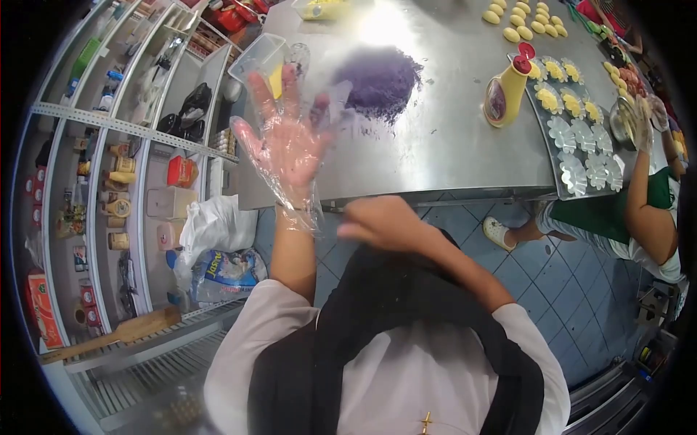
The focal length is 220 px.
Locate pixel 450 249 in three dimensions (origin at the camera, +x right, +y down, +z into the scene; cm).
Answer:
(14.2, 3.8, 30.6)

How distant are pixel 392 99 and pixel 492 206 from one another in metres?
1.10

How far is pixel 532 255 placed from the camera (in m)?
1.12

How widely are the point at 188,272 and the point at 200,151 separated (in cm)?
86.5

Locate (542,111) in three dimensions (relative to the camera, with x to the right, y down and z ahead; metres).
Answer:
(0.519, -0.310, 0.385)

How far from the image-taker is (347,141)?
52.3 cm

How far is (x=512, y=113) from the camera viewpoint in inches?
13.05

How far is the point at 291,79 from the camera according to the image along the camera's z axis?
0.635ft

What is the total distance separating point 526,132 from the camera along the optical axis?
0.40 m

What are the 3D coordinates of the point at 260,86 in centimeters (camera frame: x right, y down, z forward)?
(-10.7, -15.8, 20.4)

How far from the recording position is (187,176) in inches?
48.56

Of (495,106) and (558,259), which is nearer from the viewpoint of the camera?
(495,106)

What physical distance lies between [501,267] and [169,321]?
205.7 cm

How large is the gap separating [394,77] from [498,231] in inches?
43.79

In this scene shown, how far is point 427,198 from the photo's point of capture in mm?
1284

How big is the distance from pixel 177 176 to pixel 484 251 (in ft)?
6.81

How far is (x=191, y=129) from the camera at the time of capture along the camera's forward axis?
1.33m

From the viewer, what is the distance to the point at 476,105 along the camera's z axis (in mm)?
437

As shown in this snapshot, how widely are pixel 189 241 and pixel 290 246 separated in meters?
1.09
